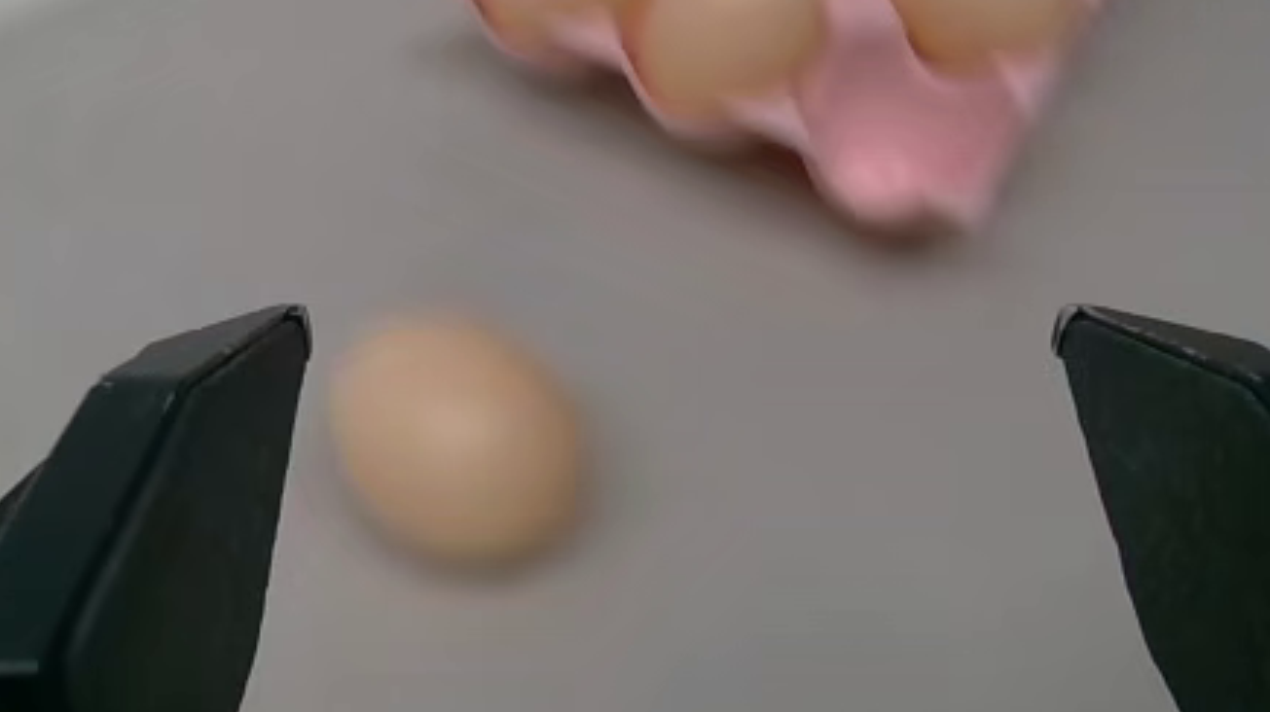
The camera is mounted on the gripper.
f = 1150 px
<question>loose egg visible? True or false?</question>
<answer>True</answer>
